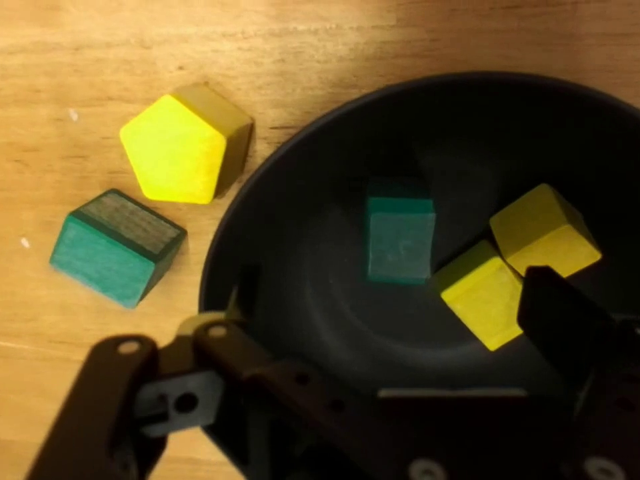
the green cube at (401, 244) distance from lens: 0.17 metres
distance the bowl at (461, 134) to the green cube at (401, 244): 0.05 metres
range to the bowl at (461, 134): 0.18 metres
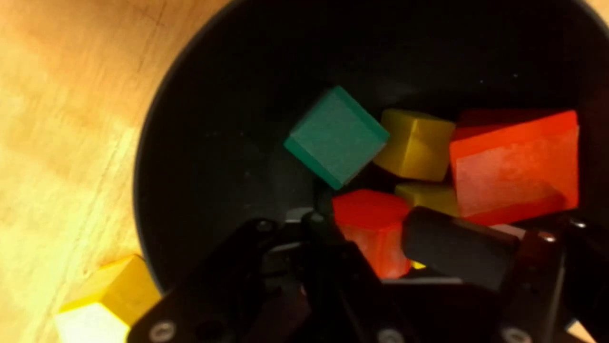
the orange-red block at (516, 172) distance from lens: 0.13 metres
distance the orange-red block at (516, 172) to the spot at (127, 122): 0.18 metres
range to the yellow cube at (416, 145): 0.15 metres
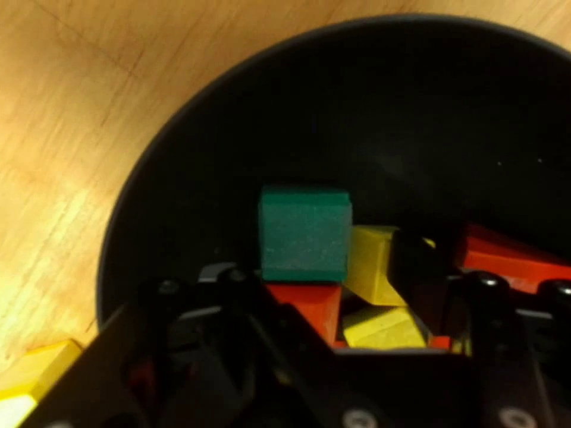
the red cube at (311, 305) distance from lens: 0.16 metres
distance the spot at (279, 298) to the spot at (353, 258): 0.04 metres
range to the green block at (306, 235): 0.16 metres
